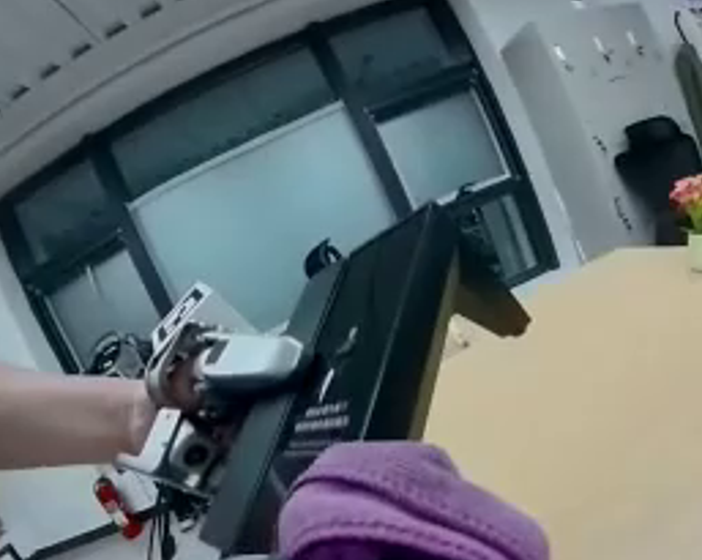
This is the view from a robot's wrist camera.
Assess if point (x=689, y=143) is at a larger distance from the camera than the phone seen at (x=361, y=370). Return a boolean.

true

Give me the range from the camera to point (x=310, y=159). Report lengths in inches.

105.7

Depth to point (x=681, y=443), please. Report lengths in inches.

12.9

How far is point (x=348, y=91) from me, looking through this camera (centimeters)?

268.8

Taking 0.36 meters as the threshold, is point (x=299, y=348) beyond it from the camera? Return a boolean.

false

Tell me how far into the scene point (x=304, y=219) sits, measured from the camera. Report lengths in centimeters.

267.9

